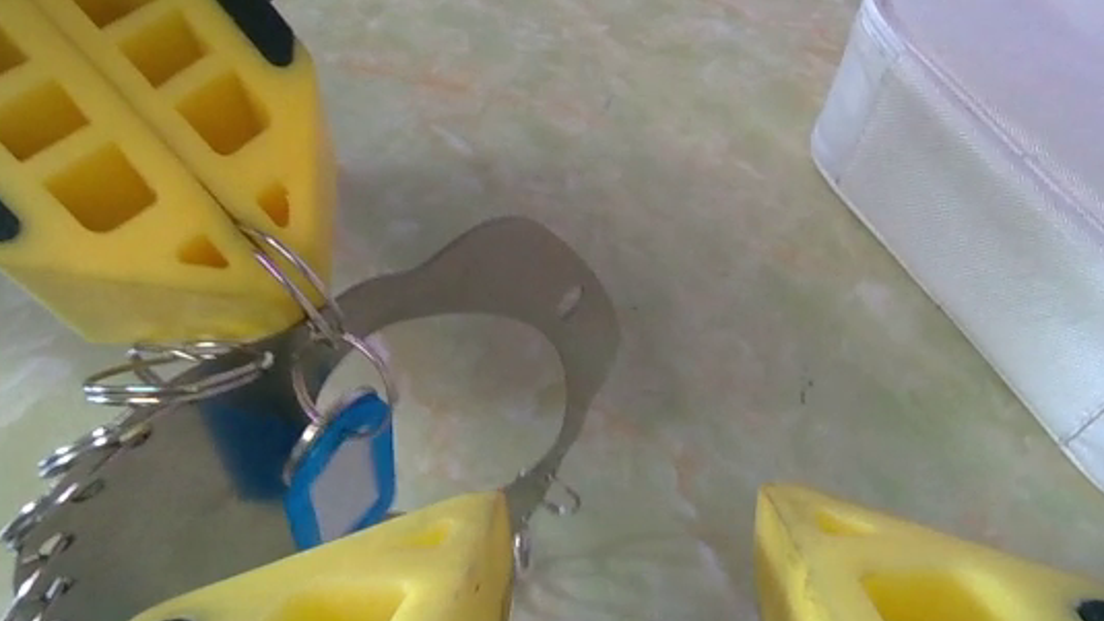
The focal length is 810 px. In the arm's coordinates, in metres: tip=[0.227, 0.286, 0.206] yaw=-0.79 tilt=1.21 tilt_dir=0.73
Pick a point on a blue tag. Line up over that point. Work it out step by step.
Blue tag: pixel (341, 469)
Where the gripper would land: below the image
Error right in the image ≈ -0.045 m
Error up in the image ≈ 0.025 m
Image right, in the arm's axes = (cos(yaw), sin(yaw)) = (cos(-0.79), sin(-0.79)) = (0.704, -0.710)
Image up, in the arm's axes = (-sin(yaw), cos(yaw)) = (0.710, 0.704)
Move = error right · image right + error up · image up = -0.045 · (0.704, -0.710) + 0.025 · (0.710, 0.704) = (-0.014, 0.050) m
Goal = tip + move = (0.227, 0.286) + (-0.014, 0.050) = (0.213, 0.336) m
Distance to move = √((-0.014)² + 0.050²) = 0.052 m
Lined up before moving (within 0.02 m)? 0.052 ≥ 0.02, so no
